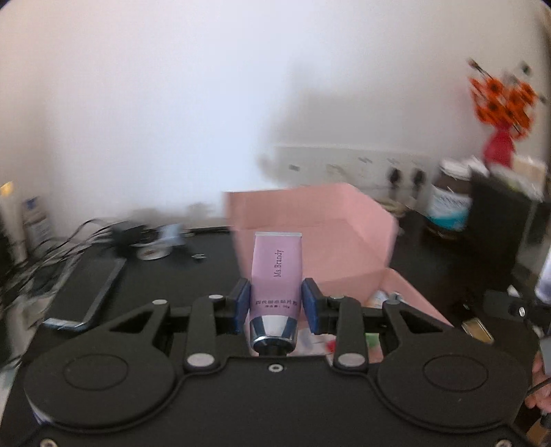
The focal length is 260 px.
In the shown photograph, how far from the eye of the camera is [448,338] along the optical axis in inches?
2.37

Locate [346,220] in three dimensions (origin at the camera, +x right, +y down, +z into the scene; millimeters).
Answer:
(104, -7, 369)

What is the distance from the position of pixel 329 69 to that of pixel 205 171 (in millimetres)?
331

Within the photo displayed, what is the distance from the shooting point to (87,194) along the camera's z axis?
43.8 cm

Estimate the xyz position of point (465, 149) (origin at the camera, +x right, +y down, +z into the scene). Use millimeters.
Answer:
(581, -231, 608)

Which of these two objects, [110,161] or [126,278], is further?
[110,161]

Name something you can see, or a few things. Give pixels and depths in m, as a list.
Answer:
- phone [93,292]: 0.276 m
- open pink cardboard box [331,237]: 0.328 m
- lilac cream tube [277,272]: 0.140 m

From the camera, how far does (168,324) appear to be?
84 mm

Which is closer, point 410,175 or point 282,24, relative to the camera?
point 282,24

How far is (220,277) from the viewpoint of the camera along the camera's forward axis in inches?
14.14

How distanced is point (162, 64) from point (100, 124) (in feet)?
0.556

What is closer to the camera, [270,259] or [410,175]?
[270,259]

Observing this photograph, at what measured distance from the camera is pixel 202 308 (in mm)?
88

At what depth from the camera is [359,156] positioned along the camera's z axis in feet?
1.775

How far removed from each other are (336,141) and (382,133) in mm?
123

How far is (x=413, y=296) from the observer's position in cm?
23.9

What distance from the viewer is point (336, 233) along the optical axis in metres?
0.337

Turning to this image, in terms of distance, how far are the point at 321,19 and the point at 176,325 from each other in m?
0.575
